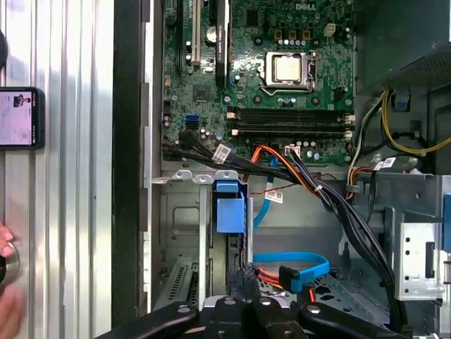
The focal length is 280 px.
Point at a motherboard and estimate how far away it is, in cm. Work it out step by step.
Location: (258, 70)
Opposite edges: (164, 82), (353, 82)
Size in the image = 353 - 164 = 189 px
True size ≈ 24.2 cm
Distance = focal length * true size / size in the image = 280 * 24.2 / 189 = 35.9 cm
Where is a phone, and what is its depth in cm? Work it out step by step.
Location: (22, 104)
Opposite edges: (22, 87), (22, 149)
Size in the image = 149 - 87 = 62 px
True size ≈ 7.7 cm
Distance = focal length * true size / size in the image = 280 * 7.7 / 62 = 34.8 cm
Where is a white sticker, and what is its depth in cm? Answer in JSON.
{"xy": [223, 151], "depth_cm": 28.2}
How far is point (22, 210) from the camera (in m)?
0.366
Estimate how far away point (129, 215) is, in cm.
19.6
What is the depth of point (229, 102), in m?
0.353
